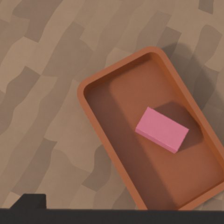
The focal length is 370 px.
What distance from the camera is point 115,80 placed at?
36.8cm

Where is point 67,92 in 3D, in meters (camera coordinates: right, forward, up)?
(-0.043, 0.369, 0.019)

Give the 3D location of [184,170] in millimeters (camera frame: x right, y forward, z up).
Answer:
(67, 347, -54)

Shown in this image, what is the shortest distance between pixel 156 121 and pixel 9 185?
0.147 meters

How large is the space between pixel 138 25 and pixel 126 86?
67 mm

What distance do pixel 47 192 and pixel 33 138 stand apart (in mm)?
52

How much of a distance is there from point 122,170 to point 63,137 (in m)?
0.069

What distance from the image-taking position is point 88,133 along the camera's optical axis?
360 mm

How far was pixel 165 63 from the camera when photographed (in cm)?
34.9

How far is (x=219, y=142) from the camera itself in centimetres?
33.2

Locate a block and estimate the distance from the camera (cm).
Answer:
[161, 130], 33.4 cm

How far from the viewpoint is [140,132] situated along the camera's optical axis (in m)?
0.345

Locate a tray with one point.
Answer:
(142,156)

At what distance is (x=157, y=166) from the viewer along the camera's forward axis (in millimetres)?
348

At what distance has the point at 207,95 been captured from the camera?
36.5 centimetres

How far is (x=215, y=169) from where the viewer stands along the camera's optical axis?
346mm
